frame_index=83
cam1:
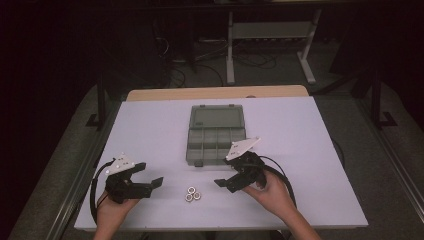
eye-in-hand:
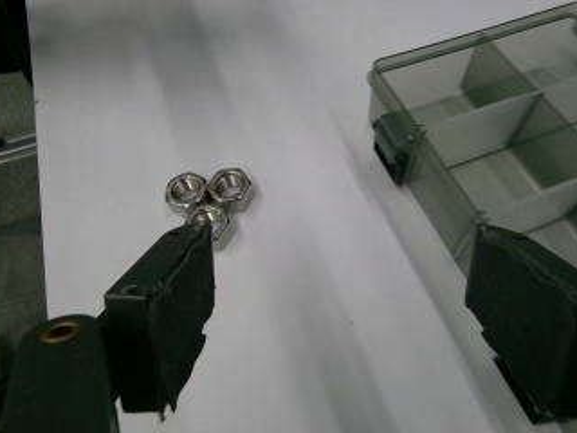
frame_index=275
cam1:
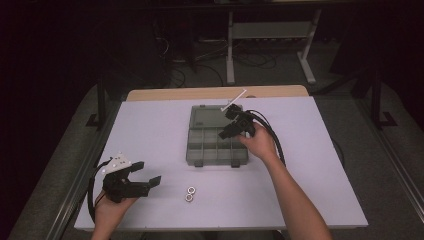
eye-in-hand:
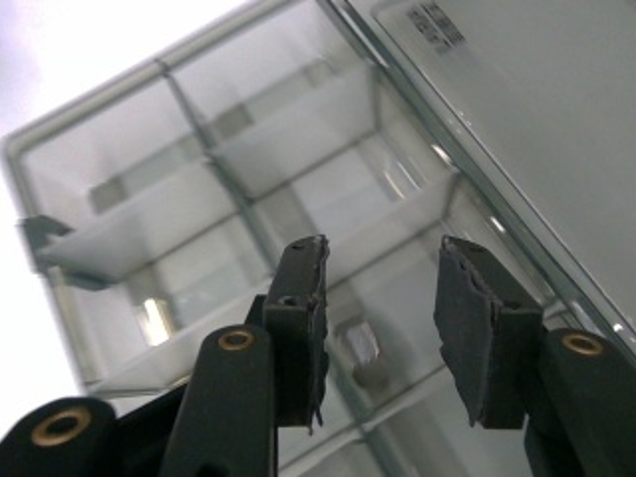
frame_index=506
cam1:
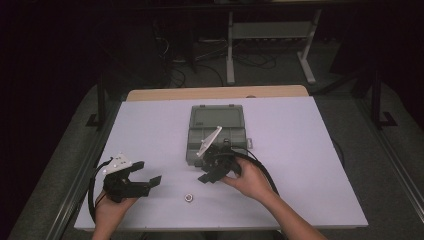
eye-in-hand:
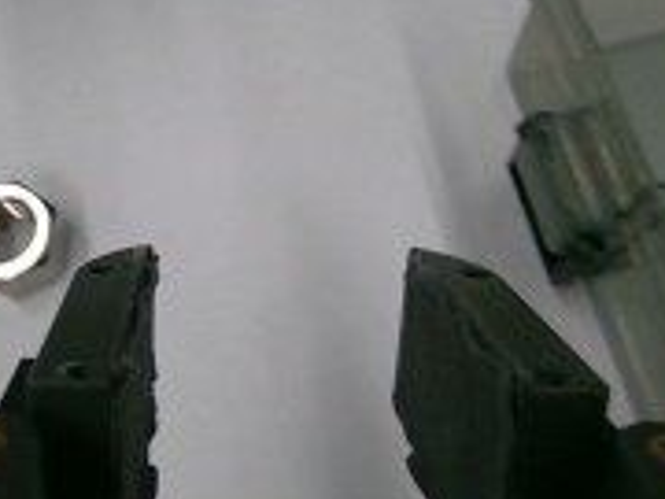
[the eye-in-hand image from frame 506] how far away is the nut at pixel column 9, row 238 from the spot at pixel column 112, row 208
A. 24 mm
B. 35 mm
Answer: A. 24 mm
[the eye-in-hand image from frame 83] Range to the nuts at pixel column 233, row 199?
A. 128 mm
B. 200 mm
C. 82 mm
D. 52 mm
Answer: B. 200 mm
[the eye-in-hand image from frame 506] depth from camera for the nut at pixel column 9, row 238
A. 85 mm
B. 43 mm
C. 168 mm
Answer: C. 168 mm
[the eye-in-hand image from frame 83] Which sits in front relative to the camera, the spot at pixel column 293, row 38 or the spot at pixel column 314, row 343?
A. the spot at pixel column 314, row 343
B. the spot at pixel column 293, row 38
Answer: A. the spot at pixel column 314, row 343
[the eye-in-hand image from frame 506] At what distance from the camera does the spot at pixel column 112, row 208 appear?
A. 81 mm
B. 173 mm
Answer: B. 173 mm
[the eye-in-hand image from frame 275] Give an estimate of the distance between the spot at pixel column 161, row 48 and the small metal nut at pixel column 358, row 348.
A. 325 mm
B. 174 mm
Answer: B. 174 mm
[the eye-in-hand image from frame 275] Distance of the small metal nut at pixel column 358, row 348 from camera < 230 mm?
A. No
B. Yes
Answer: B. Yes
